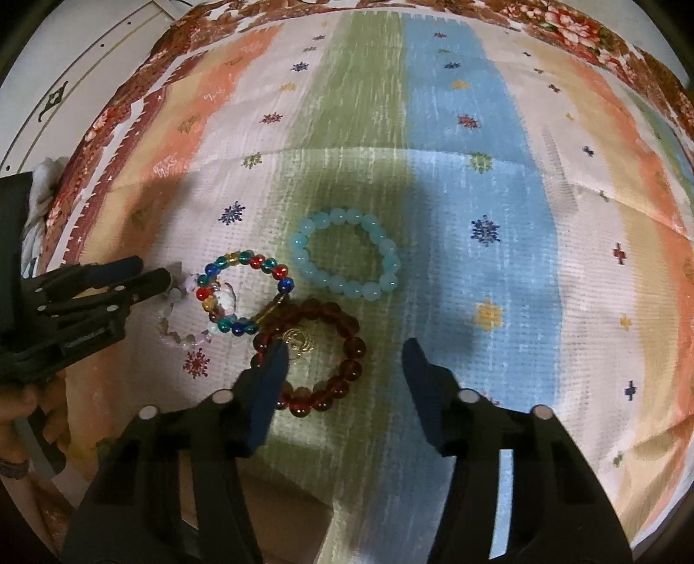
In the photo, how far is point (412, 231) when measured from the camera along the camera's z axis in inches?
6.68

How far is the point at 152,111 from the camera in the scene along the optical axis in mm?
302

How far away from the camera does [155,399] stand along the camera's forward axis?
0.509 ft

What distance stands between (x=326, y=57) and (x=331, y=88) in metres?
0.090

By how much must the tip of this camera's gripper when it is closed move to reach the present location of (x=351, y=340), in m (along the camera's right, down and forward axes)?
(0.001, -0.001, 0.024)

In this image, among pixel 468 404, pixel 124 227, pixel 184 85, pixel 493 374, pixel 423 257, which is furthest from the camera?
pixel 184 85

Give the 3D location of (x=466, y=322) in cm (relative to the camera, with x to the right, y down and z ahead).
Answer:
(7.2, 2.5, 14.8)

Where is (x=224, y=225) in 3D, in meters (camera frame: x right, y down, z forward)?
(-0.097, -0.043, 0.192)

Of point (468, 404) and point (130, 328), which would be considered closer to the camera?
point (468, 404)

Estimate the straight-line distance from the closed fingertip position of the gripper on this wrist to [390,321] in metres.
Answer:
0.038

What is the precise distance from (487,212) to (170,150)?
34.2 cm

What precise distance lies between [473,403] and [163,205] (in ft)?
0.954

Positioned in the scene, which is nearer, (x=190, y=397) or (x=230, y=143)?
(x=190, y=397)

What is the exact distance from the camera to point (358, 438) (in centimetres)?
13.7

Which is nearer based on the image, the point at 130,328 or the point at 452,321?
the point at 452,321

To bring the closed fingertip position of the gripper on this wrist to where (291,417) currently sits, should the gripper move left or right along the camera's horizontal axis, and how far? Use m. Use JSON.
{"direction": "left", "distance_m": 0.035}

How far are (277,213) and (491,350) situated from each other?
172 millimetres

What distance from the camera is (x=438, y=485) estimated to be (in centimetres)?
11.7

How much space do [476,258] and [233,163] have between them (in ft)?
0.713

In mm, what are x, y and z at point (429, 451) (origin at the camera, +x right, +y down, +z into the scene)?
(48, 99, 127)

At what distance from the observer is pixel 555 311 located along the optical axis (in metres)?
0.138

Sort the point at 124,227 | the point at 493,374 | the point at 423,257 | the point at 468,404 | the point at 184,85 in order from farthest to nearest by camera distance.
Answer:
the point at 184,85
the point at 124,227
the point at 423,257
the point at 493,374
the point at 468,404

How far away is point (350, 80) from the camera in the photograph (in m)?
0.230

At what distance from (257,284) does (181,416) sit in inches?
4.57

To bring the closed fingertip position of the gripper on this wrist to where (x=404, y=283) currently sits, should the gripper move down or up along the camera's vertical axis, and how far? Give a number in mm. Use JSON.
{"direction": "up", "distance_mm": 35}

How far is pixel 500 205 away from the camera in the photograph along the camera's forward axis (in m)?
0.165

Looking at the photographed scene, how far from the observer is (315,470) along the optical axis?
13.3 centimetres
